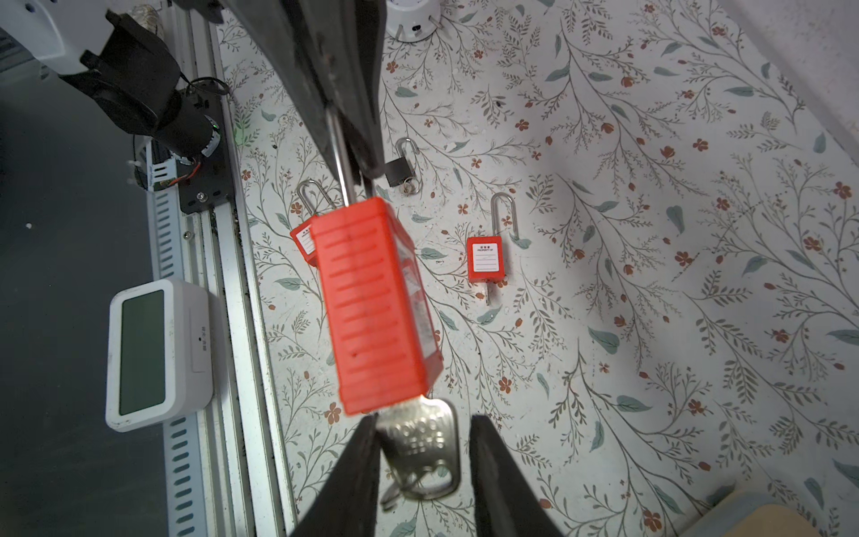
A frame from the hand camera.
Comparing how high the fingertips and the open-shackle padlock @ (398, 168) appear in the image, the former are lower.
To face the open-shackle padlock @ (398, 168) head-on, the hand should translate 3.1 cm left and 1.2 cm up.
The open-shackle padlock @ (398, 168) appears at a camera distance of 38.1 cm.
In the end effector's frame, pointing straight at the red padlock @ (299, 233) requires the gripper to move down.
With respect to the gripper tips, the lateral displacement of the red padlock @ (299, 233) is 14.7 cm left.
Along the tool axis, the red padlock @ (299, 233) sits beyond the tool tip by 27.4 cm.
